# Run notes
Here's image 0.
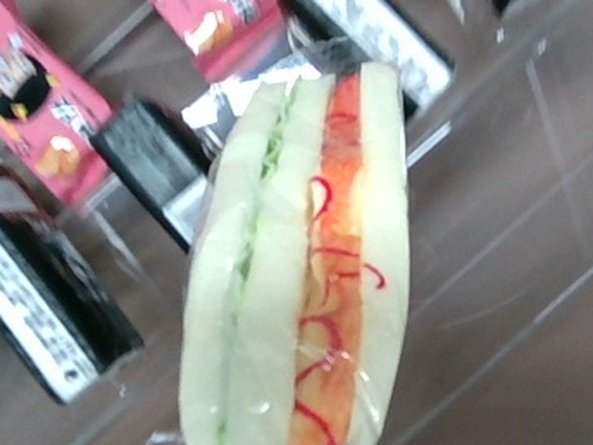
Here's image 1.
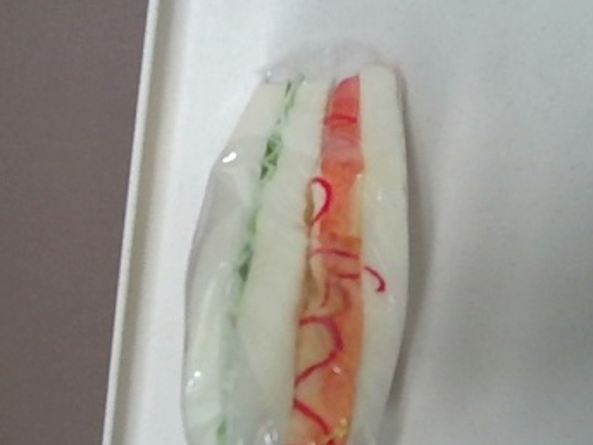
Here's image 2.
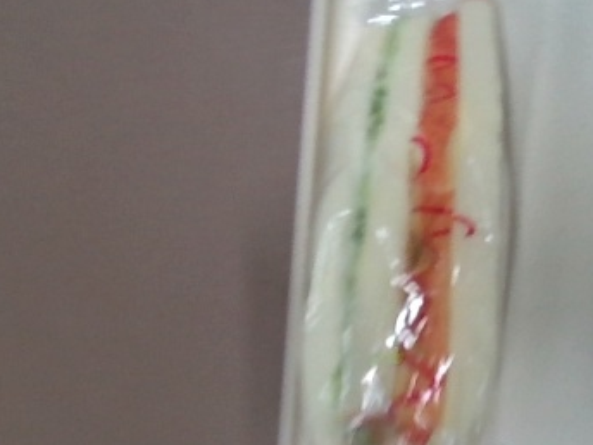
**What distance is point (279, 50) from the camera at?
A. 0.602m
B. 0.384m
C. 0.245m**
C

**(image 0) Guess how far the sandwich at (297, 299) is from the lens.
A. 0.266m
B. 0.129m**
B

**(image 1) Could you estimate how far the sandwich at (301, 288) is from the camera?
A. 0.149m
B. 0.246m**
A

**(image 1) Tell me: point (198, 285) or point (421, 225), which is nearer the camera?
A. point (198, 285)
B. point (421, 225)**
A

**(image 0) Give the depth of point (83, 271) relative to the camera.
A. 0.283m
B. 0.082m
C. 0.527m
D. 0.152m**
A

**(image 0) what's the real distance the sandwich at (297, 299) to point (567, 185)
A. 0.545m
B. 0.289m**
B

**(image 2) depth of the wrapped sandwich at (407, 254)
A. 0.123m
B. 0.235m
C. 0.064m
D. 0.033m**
B

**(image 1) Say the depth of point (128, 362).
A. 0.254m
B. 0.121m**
A

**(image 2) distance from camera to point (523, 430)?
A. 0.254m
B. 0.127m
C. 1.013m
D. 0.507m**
A

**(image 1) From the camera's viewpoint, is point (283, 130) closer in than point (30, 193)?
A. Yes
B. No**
A

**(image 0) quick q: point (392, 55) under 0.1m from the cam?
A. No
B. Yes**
A

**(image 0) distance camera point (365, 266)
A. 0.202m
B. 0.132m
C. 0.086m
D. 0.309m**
B

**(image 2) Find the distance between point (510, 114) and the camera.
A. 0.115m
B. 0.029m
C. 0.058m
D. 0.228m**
D

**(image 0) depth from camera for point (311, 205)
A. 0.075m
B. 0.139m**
B

